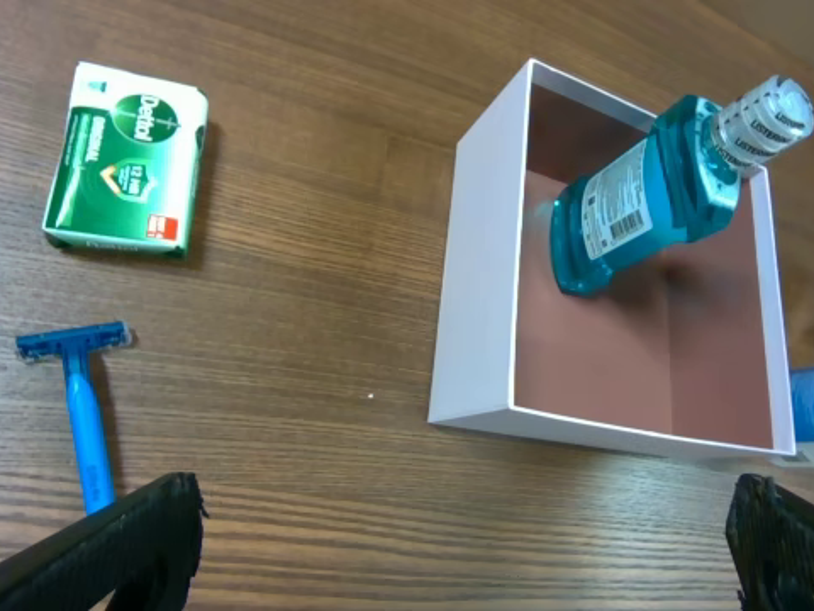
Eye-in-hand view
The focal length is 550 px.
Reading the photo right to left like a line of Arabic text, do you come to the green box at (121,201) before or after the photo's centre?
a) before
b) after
b)
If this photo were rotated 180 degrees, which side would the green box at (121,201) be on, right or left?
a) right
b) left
a)
